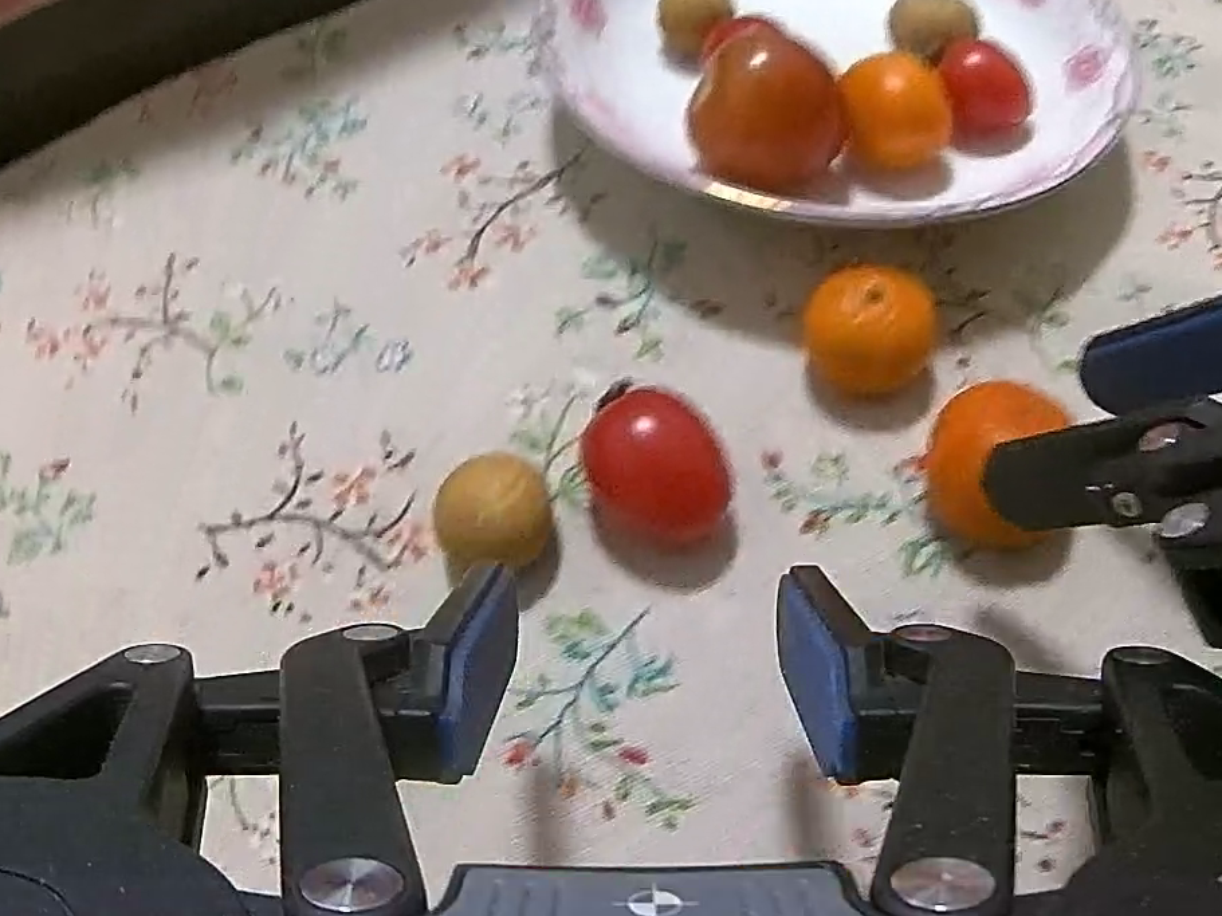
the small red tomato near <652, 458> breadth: 34mm
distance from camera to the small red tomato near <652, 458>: 207mm
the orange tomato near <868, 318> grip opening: 32mm
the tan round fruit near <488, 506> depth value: 205mm
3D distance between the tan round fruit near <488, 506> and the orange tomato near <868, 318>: 96mm
